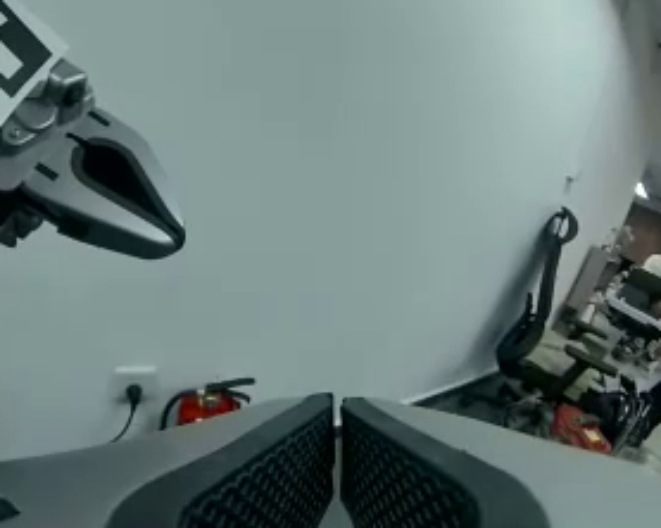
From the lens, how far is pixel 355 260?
3.139 feet

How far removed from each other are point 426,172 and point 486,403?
5.083 feet

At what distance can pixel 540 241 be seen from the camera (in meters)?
1.644

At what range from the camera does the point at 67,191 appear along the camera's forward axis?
7.17 inches

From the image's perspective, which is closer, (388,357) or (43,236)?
(43,236)

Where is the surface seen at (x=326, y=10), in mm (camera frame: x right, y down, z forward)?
(-9, -487, 591)

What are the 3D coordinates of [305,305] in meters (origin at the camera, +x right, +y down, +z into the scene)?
(-0.065, 0.109, 0.932)

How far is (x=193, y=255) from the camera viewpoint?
2.281 feet

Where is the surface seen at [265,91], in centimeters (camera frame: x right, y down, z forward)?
(-12.4, -31.9, 61.4)

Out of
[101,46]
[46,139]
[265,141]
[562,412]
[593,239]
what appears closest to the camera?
[46,139]

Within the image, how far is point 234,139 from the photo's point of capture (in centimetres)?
62.9

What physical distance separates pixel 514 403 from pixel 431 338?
432 millimetres

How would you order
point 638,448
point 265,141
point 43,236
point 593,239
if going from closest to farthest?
point 43,236, point 265,141, point 638,448, point 593,239

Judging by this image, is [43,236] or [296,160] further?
[296,160]

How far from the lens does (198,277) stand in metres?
0.725

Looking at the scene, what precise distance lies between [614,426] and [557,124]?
5.116 feet

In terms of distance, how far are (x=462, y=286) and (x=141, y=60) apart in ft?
4.174

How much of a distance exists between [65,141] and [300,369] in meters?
0.946

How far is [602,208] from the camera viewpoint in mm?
2111

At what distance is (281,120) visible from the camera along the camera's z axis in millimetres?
659

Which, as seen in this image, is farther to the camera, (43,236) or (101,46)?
(43,236)

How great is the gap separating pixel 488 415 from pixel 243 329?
1591mm

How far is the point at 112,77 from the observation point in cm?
46.8
